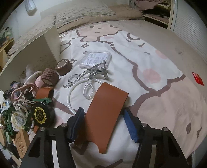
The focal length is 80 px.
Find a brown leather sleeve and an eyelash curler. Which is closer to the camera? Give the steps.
Brown leather sleeve: at (104, 116), depth ≈ 10.3 cm
Eyelash curler: at (94, 70), depth ≈ 15.9 cm
Depths: 10.3 < 15.9
Closer to the camera: brown leather sleeve
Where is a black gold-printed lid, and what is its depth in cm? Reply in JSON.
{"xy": [40, 115], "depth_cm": 9.9}
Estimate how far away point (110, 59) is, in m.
0.193
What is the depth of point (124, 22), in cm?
55.0
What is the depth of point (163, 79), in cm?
14.3
